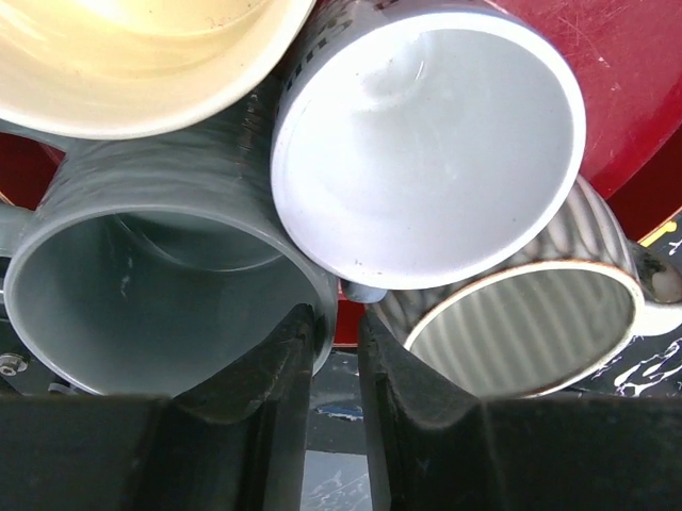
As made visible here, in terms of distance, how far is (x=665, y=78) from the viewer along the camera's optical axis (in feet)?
0.601

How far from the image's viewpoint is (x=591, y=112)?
0.191 metres

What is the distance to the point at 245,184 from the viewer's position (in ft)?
0.378

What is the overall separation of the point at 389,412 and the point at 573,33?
0.167 metres

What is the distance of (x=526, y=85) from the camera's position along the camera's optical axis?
9.2 centimetres

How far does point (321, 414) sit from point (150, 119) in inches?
11.15

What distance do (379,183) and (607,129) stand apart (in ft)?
0.441

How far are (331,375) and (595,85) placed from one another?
22.2 cm

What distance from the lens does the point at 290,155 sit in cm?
9.6

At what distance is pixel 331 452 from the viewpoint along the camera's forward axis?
0.372 m

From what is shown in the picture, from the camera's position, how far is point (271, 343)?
0.106m

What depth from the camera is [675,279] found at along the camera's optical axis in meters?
0.184

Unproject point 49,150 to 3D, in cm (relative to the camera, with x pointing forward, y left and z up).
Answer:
(18.0, 11.4, 4.1)

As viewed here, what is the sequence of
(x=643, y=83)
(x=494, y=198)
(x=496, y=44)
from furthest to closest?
(x=643, y=83), (x=494, y=198), (x=496, y=44)

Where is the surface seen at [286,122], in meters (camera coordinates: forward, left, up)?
(0.091, 0.011, 0.026)

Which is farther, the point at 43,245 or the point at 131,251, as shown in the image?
the point at 131,251

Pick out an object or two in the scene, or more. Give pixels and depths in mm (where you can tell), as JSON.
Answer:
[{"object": "grey-green cup", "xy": [153, 287], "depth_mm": 177}, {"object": "red tray", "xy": [664, 96], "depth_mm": 188}, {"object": "cream cup", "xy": [99, 53]}]

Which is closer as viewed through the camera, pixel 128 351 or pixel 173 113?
pixel 173 113
